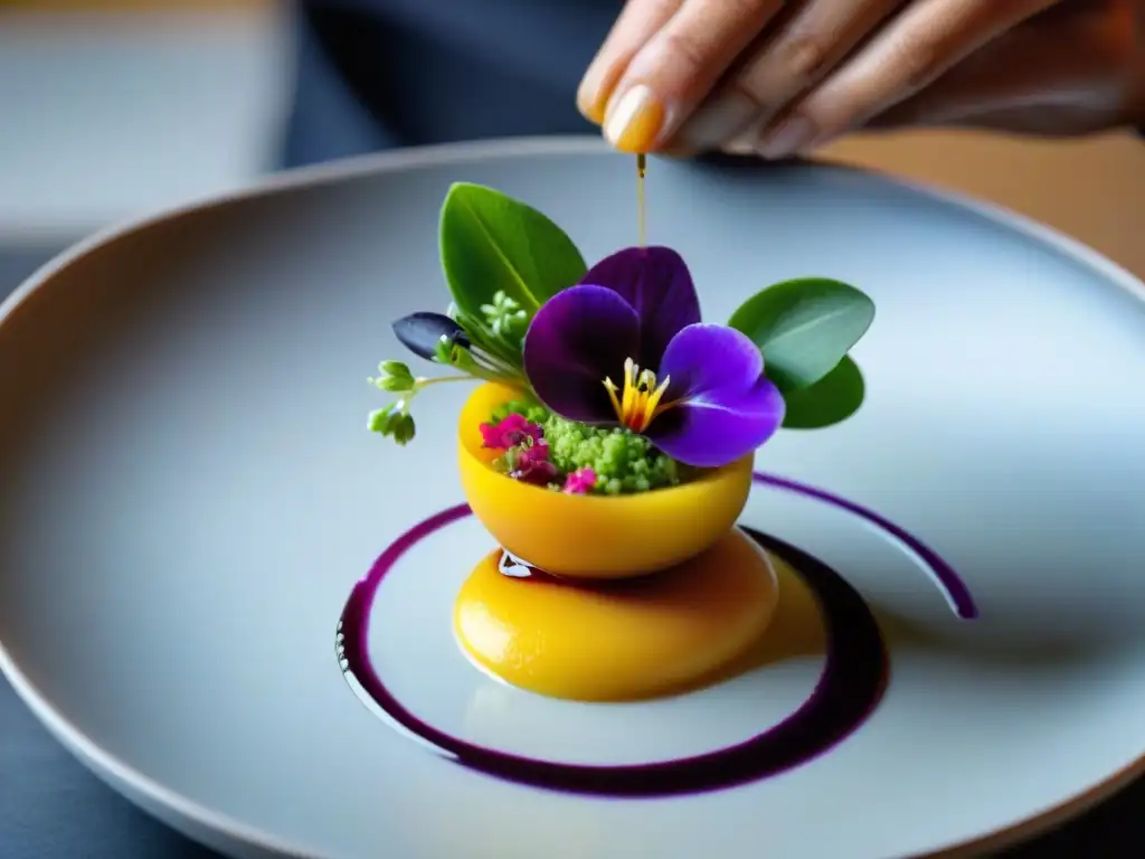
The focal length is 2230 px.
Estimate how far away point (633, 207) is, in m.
0.554
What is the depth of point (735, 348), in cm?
41.8
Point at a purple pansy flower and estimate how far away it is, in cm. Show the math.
Location: (651, 362)
Edges: (545, 302), (774, 431)
Apparent size = √((774 - 545)² + (431 - 302)²) = 263 px
Actual size ≈ 5.0 cm
Distance = focal length · actual size / apparent size = 2230 · 5.0 / 263 = 42.4 cm
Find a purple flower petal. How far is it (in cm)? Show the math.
Location: (715, 397)
Edges: (711, 468), (719, 326)
Apparent size = √((719 - 711)² + (468 - 326)²) = 142 px
Actual size ≈ 2.7 cm
Distance = focal length · actual size / apparent size = 2230 · 2.7 / 142 = 42.4 cm
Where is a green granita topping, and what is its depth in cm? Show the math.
Location: (601, 452)
Edges: (494, 412), (678, 484)
Apparent size = √((678 - 494)² + (484 - 412)²) = 198 px
Actual size ≈ 3.7 cm
Distance = focal length · actual size / apparent size = 2230 · 3.7 / 198 = 41.7 cm
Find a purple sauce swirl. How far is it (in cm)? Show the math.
Location: (698, 771)
Edges: (359, 694), (976, 611)
Apparent size = √((976 - 359)² + (694 - 611)²) = 623 px
Actual size ≈ 11.5 cm
Distance = focal length · actual size / apparent size = 2230 · 11.5 / 623 = 41.2 cm
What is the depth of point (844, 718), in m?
0.409
